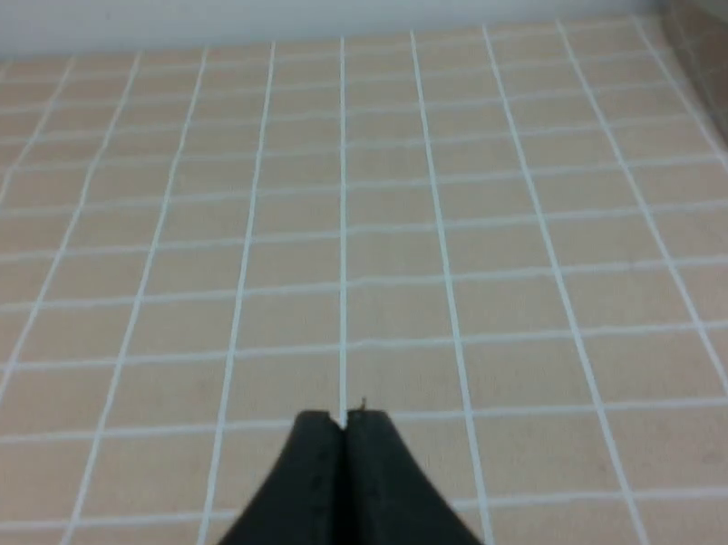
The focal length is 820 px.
Looking at this photo, what's the depth of the point at (540, 191) (m)? Return JSON.
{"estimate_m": 0.42}
Find the distance between the point at (636, 117) and the point at (540, 191). Use m. Return JSON.
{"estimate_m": 0.09}
How far is the point at (636, 117) from me, looking through this camera (m)? Return JSON.
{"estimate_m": 0.47}
For this image, determine the depth of the point at (329, 531). Use m. Return JSON.
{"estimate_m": 0.08}
1 metre: is the point at (329, 11) farther than that from the camera? Return JSON.
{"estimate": false}
Give the depth of the point at (310, 542) relative to the camera. Use m. Return JSON.
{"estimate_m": 0.08}
Any idea how far the point at (310, 542) is from the point at (329, 11) (m)? Return JSON.
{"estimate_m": 0.52}
Estimate the distance that separates the point at (716, 138) and the point at (329, 531). Use m. Return JSON.
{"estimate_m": 0.42}
